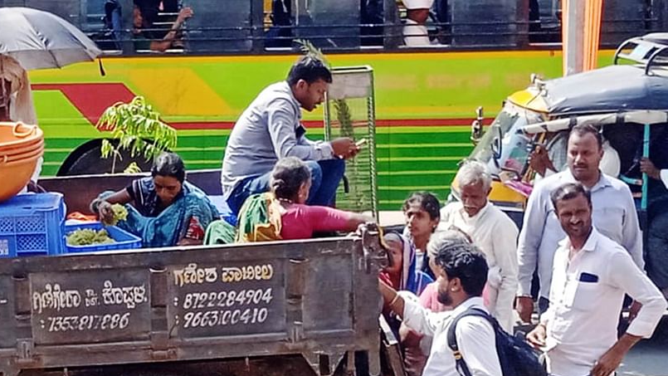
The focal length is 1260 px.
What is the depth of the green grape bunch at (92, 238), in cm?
575.0
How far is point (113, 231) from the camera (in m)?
5.754
